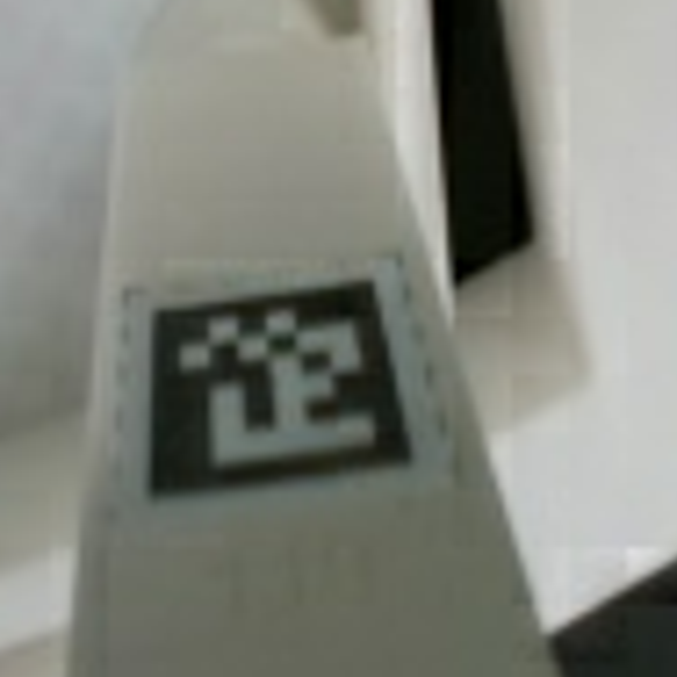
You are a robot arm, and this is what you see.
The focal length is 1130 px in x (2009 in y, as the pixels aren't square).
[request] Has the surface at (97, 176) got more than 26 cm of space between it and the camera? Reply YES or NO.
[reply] NO
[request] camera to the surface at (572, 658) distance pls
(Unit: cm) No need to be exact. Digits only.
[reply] 20
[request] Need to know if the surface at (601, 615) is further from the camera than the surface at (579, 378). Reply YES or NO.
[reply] YES
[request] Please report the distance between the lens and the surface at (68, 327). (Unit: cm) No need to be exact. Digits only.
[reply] 17
